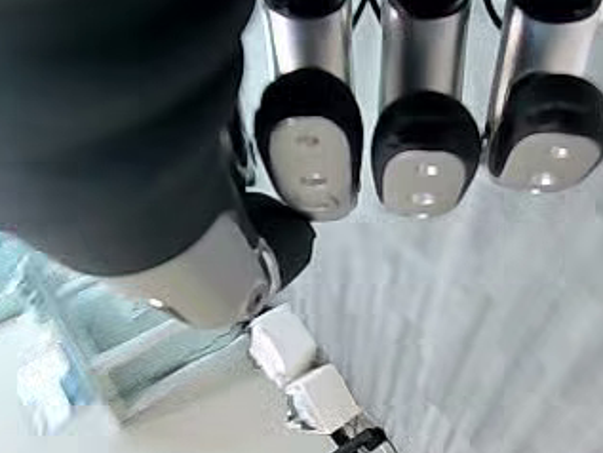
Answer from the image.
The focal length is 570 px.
quick q: pixel column 19, row 111 farther from cam than pixel column 291, row 50? Yes or no?

no

Give me the depth of pixel column 175, row 238. In inches, please. Number only.

3.5

What is the distance between the camera and pixel column 175, row 191 in inches? Number only.

3.1

Compute the norm of the vector from pixel column 88, row 195 to pixel column 155, row 170. In inches, please. Number only.

0.3

